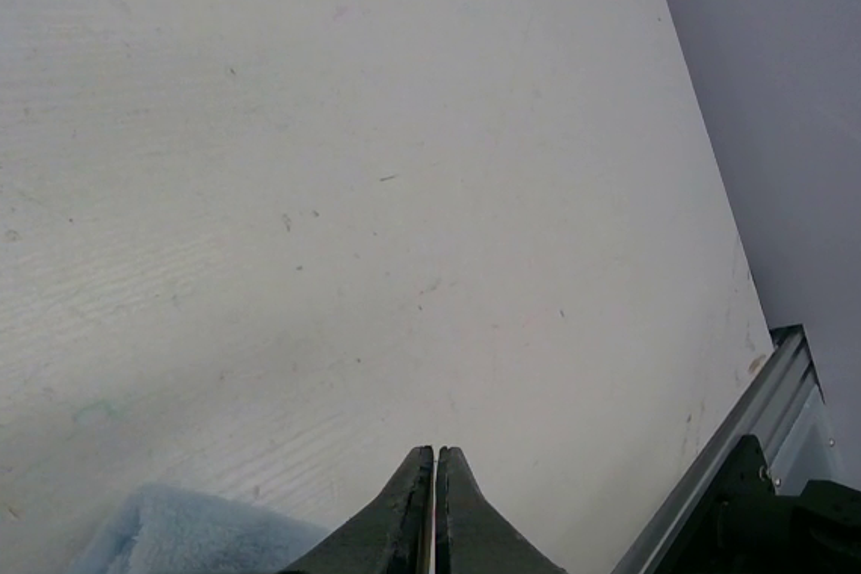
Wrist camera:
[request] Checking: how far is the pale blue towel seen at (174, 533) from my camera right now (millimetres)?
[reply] Approximately 203 mm.
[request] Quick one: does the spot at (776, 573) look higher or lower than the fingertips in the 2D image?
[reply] Lower.
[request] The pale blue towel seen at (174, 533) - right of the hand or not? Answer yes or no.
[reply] No.
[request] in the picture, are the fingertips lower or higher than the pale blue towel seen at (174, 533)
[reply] Higher.
